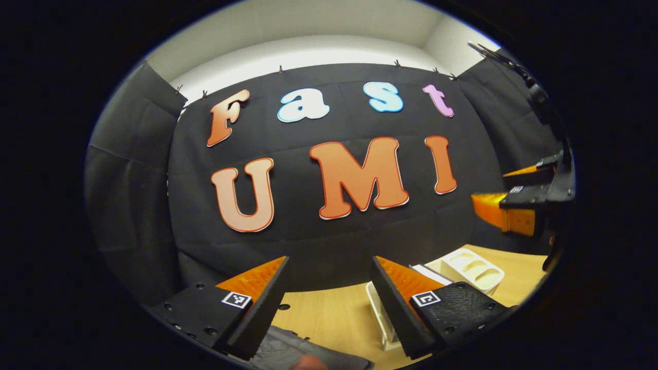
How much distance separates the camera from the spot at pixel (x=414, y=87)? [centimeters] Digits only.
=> 52.1
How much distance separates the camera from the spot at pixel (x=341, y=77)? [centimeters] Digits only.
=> 54.1
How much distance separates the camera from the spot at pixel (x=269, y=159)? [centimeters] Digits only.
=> 52.4
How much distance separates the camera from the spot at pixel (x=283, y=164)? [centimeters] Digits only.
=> 53.0
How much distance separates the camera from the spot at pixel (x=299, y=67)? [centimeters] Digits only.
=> 53.4
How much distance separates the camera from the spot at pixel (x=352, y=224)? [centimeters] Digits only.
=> 54.4
